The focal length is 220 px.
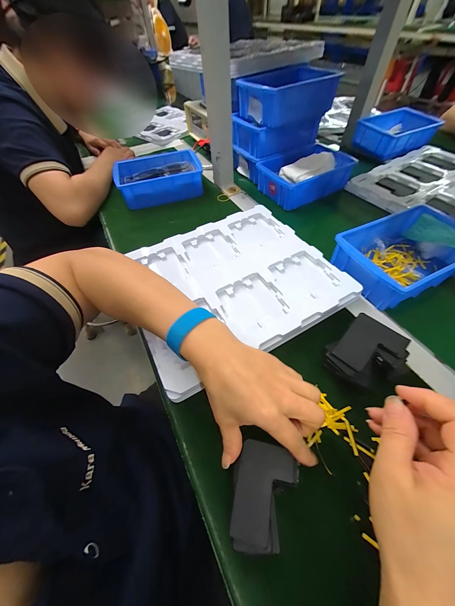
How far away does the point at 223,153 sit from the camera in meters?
0.509

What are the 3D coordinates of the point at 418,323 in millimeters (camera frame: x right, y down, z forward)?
(420, 45, 481)

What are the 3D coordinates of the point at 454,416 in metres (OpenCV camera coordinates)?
(0.150, 0.075, 0.144)

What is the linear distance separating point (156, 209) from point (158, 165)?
0.132 metres

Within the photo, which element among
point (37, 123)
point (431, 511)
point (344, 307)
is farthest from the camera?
point (37, 123)

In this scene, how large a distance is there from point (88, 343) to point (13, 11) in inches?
43.26

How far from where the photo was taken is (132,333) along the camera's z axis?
3.811 feet

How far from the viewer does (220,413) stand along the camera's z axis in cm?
21.0

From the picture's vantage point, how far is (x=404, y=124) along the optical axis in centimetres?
68.7

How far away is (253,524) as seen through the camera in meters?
0.196

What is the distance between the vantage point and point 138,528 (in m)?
0.225

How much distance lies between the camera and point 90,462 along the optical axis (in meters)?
0.205

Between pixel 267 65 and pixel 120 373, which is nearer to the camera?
pixel 267 65

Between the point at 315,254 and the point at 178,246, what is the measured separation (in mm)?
253

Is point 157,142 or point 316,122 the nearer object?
point 316,122

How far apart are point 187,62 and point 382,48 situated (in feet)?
1.553

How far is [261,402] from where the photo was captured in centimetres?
19.6

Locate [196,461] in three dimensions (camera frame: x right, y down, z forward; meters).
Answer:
(-0.034, 0.173, 0.239)

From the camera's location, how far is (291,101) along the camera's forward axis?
454mm

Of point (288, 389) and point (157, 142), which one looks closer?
point (288, 389)

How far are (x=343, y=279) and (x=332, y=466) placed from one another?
0.254 meters

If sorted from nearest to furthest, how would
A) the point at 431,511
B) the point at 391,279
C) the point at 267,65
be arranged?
the point at 431,511 → the point at 391,279 → the point at 267,65

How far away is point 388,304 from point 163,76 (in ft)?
6.828
